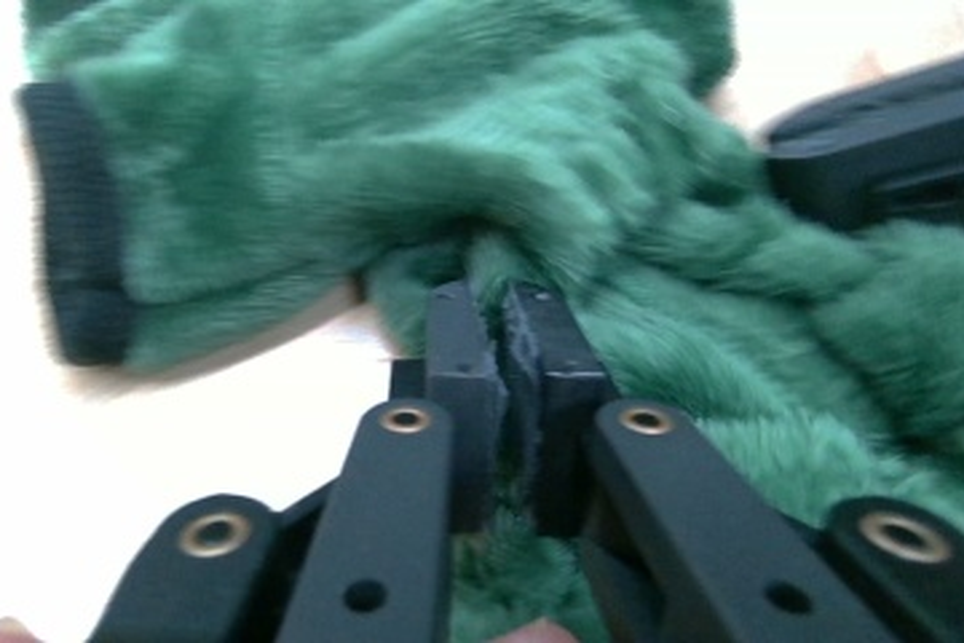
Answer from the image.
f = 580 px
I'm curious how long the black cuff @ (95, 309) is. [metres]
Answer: 0.049 metres
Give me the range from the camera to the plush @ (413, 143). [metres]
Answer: 0.103 metres
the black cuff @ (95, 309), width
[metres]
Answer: 0.013 metres
